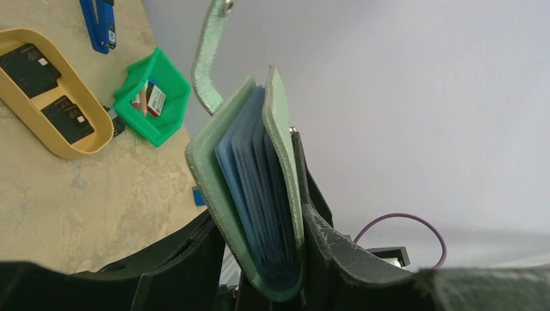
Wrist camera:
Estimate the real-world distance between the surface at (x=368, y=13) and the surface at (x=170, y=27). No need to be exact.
roughly 20 in

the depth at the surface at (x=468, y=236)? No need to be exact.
It's roughly 28 in from the lens.

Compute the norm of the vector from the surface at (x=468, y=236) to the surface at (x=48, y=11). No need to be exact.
Approximately 39 in.

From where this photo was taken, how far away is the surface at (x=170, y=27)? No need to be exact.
Close to 31 in.

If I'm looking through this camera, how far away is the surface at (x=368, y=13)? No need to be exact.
I'd say 26 in.

